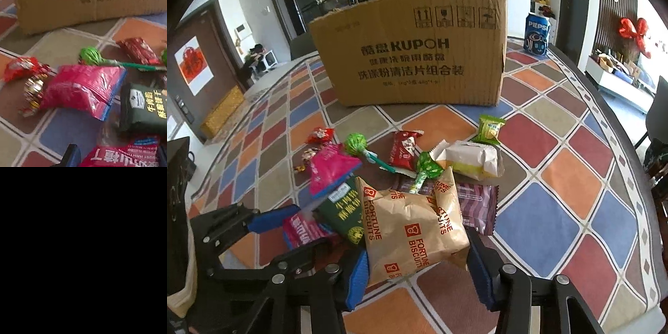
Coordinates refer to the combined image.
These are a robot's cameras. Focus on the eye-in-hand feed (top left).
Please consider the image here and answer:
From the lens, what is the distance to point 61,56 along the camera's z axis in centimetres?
21.9

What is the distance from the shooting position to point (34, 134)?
157 mm

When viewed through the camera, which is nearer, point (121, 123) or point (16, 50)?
point (121, 123)

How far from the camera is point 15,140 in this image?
155mm

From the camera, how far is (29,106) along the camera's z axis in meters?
0.164

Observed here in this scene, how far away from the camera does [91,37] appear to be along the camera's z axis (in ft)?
0.783

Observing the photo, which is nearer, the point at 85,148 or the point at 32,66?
the point at 85,148

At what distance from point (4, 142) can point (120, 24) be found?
211mm

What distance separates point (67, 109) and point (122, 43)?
0.322ft

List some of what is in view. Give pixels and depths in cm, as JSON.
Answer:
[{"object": "dark green packet", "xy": [166, 112], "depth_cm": 12.9}, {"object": "pink pouch", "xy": [84, 88], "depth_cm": 14.3}]

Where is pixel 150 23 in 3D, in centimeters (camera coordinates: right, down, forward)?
(9.5, -9.2, 25.7)

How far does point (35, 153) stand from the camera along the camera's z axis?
0.480ft

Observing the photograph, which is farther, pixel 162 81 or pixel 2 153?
pixel 162 81

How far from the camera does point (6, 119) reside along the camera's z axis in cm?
17.0

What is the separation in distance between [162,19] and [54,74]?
0.615 feet

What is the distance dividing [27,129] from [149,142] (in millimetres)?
106

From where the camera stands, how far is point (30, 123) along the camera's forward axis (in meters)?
0.165

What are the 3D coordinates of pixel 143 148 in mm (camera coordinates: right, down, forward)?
(38, 41, 110)
